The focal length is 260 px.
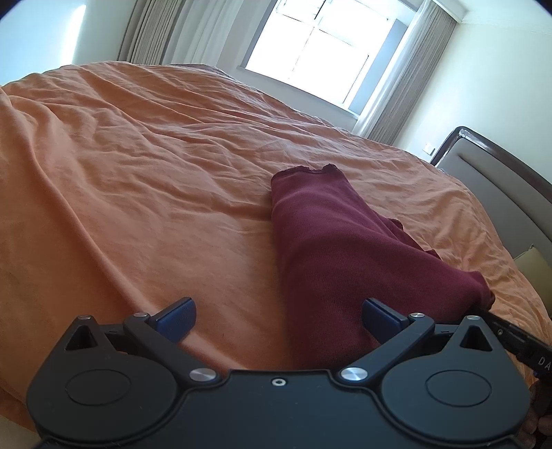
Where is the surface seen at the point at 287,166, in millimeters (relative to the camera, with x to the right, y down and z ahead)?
(13, -108, 384)

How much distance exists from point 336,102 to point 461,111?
1.707 metres

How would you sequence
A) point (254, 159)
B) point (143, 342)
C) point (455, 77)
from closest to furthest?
point (143, 342), point (254, 159), point (455, 77)

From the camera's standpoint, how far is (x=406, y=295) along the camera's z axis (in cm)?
15.7

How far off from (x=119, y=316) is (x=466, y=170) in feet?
6.225

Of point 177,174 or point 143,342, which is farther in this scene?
point 177,174

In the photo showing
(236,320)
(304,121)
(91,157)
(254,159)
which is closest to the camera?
(236,320)

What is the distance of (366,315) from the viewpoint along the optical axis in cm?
13.2

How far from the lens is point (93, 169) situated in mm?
200

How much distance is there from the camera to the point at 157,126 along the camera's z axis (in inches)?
14.47

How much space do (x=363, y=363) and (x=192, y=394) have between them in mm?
48

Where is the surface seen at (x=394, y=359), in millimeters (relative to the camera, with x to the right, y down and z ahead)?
(35, 37, 67)

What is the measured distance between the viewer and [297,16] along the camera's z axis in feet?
7.350

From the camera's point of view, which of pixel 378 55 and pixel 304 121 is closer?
pixel 304 121

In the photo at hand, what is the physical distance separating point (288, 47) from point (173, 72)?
2693 millimetres

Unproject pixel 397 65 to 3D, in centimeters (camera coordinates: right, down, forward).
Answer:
(122.5, -177.8, 202.6)

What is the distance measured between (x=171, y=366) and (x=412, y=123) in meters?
2.953

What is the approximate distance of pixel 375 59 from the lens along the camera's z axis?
2.488 m

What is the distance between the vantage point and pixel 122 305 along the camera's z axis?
4.80 inches

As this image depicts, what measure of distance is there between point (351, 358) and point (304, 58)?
3.319 m

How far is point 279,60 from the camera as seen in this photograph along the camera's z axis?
2.556m

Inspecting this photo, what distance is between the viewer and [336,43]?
247.9cm

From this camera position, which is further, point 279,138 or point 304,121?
point 304,121
